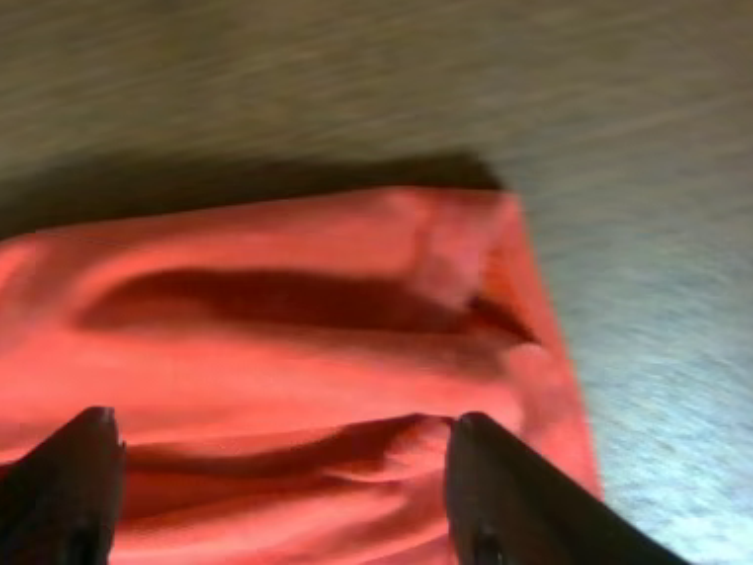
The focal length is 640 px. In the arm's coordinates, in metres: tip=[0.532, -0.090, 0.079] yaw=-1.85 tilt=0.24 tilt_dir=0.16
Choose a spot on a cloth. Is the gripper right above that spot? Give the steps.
Cloth: pixel (285, 330)
Spot straight below the gripper: (312, 287)
Offset right in the image ≈ -0.006 m
Offset up in the image ≈ -0.010 m
Image right, in the arm's axes = (cos(yaw), sin(yaw)) = (cos(-1.85), sin(-1.85)) = (-0.276, -0.961)
Image up, in the arm's axes = (-sin(yaw), cos(yaw)) = (0.961, -0.276)
Move = offset right × image right + offset up × image up = -0.006 × (-0.276, -0.961) + (-0.010) × (0.961, -0.276) = (-0.008, 0.009) m
Target = tip + move = (0.532, -0.090) + (-0.008, 0.009) = (0.524, -0.081) m
Length of the move = √((-0.008)² + 0.009²) = 0.012 m
Lined up (within 0.02 m)? 0.012 < 0.02, so yes
